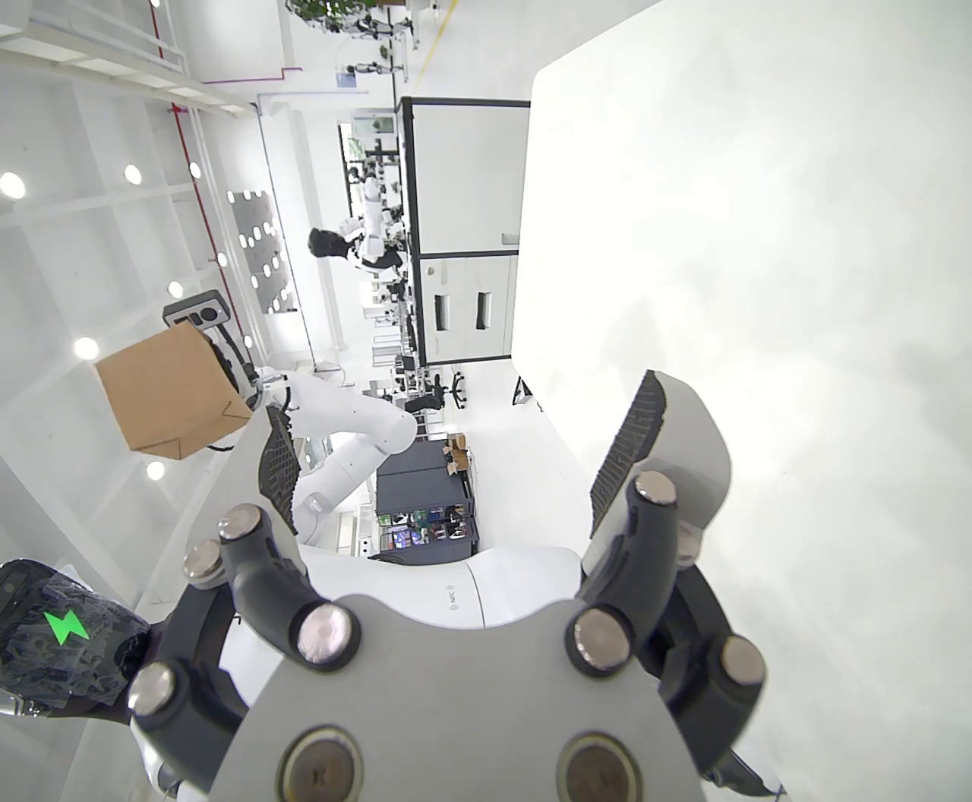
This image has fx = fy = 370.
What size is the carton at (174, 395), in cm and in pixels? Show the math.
Physical span ≈ 10.4 cm
Endpoints: (147, 338), (199, 449)
Span in pixels = √((199 − 147)² + (449 − 338)²) = 123 px
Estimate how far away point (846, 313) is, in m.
0.22
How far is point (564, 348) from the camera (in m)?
0.64
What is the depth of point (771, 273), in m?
0.27
